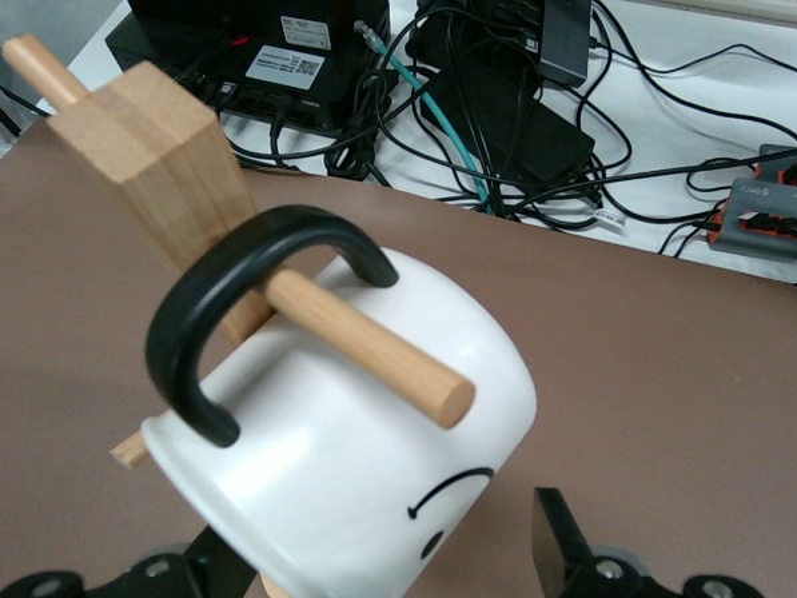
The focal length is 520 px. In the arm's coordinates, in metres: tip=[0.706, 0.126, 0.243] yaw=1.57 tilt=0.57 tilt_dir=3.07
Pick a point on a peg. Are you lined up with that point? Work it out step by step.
Peg: pixel (375, 351)
Where the gripper would land: (399, 521)
Gap right in the picture ~ -0.003 m
Gap up in the picture ~ 0.020 m
Picture right, in the arm's axes = (cos(yaw), sin(yaw)) = (cos(1.57), sin(1.57)) = (0.001, 1.000)
Picture up, in the arm's axes = (-sin(yaw), cos(yaw)) = (-1.000, 0.001)
Move = gap right * picture right + gap up * picture up = -0.003 * (0.001, 1.000) + 0.020 * (-1.000, 0.001) = (-0.020, -0.003) m
Goal = tip + move = (0.706, 0.126) + (-0.020, -0.003) = (0.686, 0.123) m
Length of the move = sqrt((-0.020)**2 + (-0.003)**2) = 0.02022 m
Lined up (within 0.02 m)? 0.02022 >= 0.02, so no
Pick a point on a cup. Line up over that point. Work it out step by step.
Cup: pixel (335, 495)
Where the gripper would land: (399, 521)
Gap right in the picture ~ -0.015 m
Gap up in the picture ~ 0.001 m
Picture right, in the arm's axes = (cos(yaw), sin(yaw)) = (cos(1.57), sin(1.57)) = (0.001, 1.000)
Picture up, in the arm's axes = (-sin(yaw), cos(yaw)) = (-1.000, 0.001)
Move = gap right * picture right + gap up * picture up = -0.015 * (0.001, 1.000) + 0.001 * (-1.000, 0.001) = (-0.001, -0.015) m
Goal = tip + move = (0.706, 0.126) + (-0.001, -0.015) = (0.705, 0.111) m
Length of the move = sqrt((-0.001)**2 + (-0.015)**2) = 0.015 m
Lined up to begin with (within 0.02 m)? 0.015 < 0.02, so yes
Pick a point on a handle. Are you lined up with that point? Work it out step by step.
Handle: pixel (178, 334)
Where the gripper would land: (399, 521)
Gap right in the picture ~ -0.045 m
Gap up in the picture ~ 0.028 m
Picture right, in the arm's axes = (cos(yaw), sin(yaw)) = (cos(1.57), sin(1.57)) = (0.001, 1.000)
Picture up, in the arm's axes = (-sin(yaw), cos(yaw)) = (-1.000, 0.001)
Move = gap right * picture right + gap up * picture up = -0.045 * (0.001, 1.000) + 0.028 * (-1.000, 0.001) = (-0.028, -0.045) m
Goal = tip + move = (0.706, 0.126) + (-0.028, -0.045) = (0.678, 0.081) m
Length of the move = sqrt((-0.028)**2 + (-0.045)**2) = 0.053 m
Lined up (within 0.02 m)? 0.053 >= 0.02, so no
